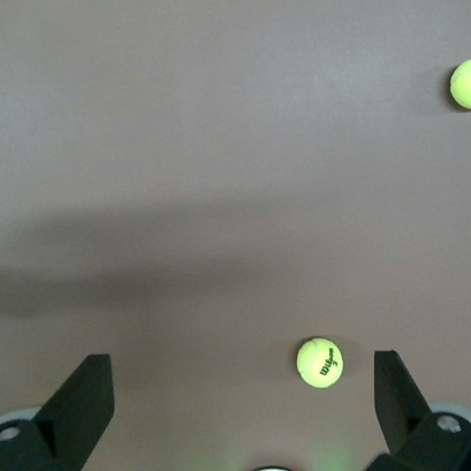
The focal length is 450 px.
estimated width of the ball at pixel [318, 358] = 0.065 metres
